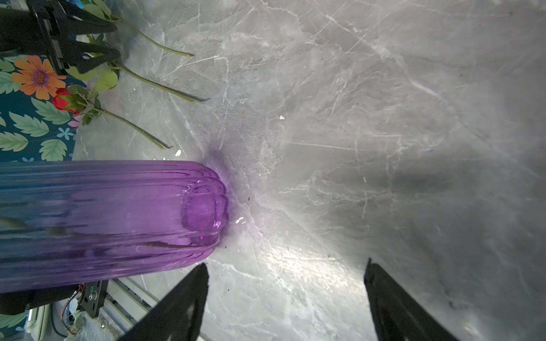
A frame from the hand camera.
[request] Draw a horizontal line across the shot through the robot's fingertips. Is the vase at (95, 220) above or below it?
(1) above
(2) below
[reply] 1
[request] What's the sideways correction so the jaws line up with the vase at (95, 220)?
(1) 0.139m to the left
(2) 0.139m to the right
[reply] 1
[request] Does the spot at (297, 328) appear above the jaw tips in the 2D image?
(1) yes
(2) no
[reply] 2
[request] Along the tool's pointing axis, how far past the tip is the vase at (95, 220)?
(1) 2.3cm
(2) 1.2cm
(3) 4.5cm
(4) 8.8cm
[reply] 3
